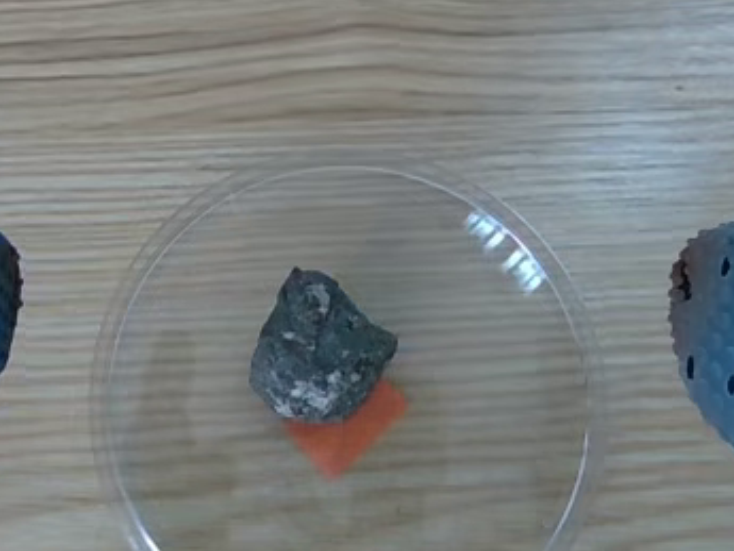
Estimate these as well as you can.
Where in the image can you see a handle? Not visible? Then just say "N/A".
N/A
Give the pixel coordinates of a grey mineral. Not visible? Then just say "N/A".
(x=322, y=343)
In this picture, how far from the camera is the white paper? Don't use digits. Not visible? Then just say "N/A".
N/A
